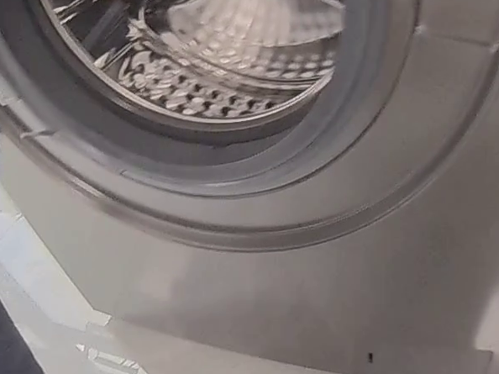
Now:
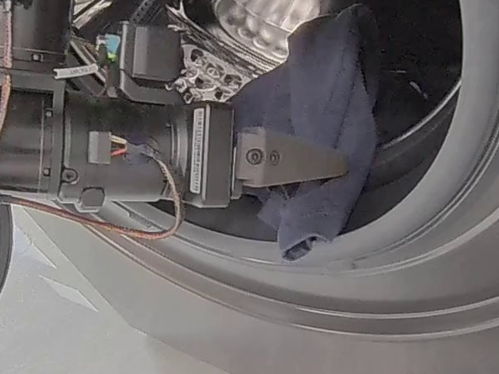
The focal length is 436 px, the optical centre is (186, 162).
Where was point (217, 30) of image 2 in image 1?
[171, 37]
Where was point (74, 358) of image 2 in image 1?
[37, 347]
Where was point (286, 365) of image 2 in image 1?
[241, 308]
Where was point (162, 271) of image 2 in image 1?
[131, 219]
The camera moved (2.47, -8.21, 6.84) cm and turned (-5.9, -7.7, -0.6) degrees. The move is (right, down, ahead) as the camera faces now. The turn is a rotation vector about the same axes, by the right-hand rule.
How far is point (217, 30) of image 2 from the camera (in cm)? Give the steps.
Same point in image 1: (171, 37)
Lens distortion: small
Corrected for the turn = (171, 37) rotated by (5.9, 7.7, 0.6) degrees = (232, -14)
Shift in y = -14 − 30 = -44 px
Pixels from centre = -14 − 162 = -176 px
Depth = (focal length × move down − pixels from centre × move ahead) ÷ shift = (436 × (-8.21) − (-176) × 6.84) ÷ (-44) = (-3579.56 − (-1203.84)) ÷ (-44) = -2375.72 ÷ (-44) = 54.0 cm
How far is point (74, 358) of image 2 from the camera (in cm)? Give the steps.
Same point in image 1: (37, 347)
Lens distortion: too large to triangulate
Depth by eye ≈ 65.4 cm
